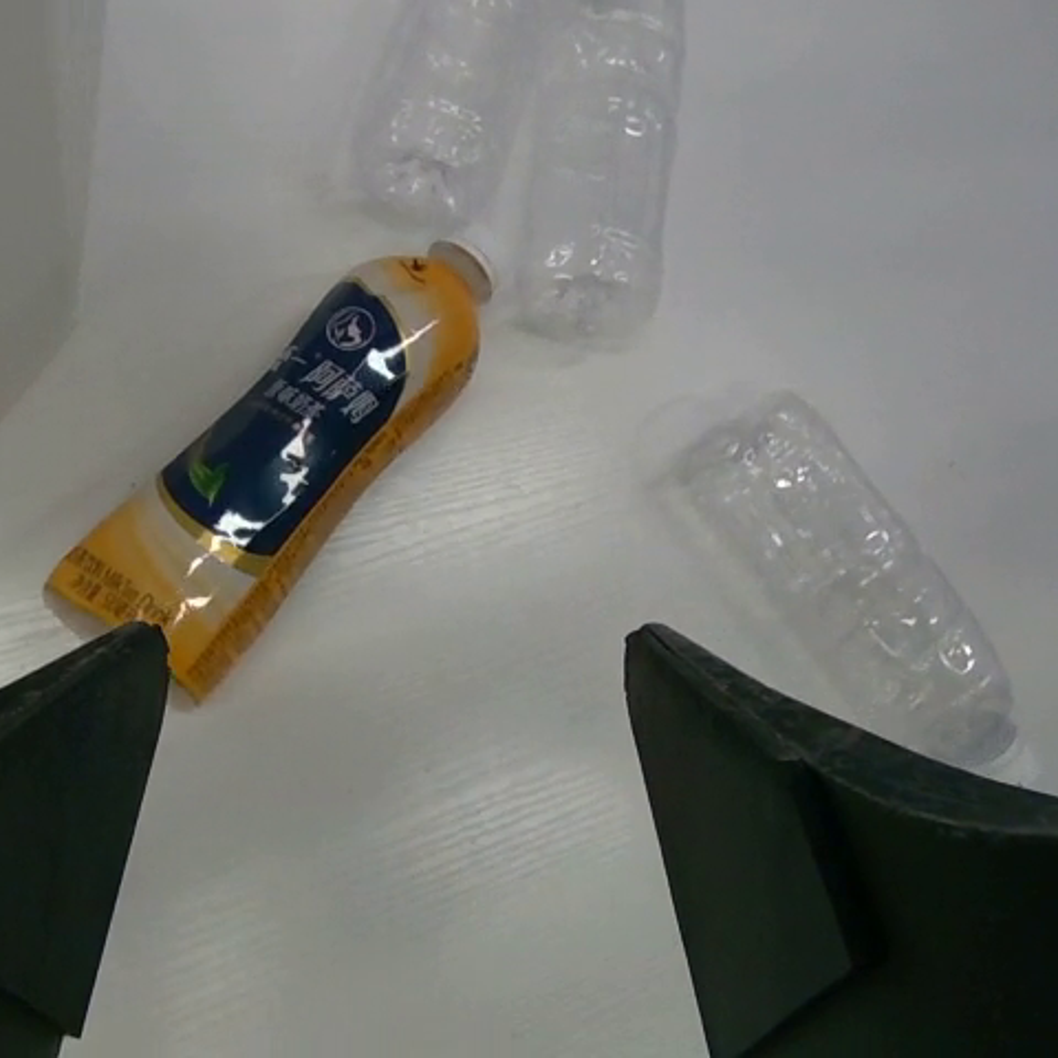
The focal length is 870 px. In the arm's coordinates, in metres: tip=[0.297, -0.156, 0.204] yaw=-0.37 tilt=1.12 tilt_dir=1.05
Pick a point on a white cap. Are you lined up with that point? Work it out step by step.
White cap: at (470, 252)
Going straight down, the gripper lands at: (265, 683)
Offset right in the image ≈ 0.069 m
Offset up in the image ≈ 0.165 m
Image right, in the arm's axes = (cos(yaw), sin(yaw)) = (cos(-0.37), sin(-0.37)) = (0.932, -0.362)
Image up, in the arm's axes = (-sin(yaw), cos(yaw)) = (0.362, 0.932)
Move = offset right × image right + offset up × image up = 0.069 × (0.932, -0.362) + 0.165 × (0.362, 0.932) = (0.124, 0.129) m
New position = tip + move = (0.297, -0.156) + (0.124, 0.129) = (0.421, -0.027) m
Distance to move = √(0.124² + 0.129²) = 0.179 m
Lined up (within 0.02 m)? 0.179 ≥ 0.02, so no
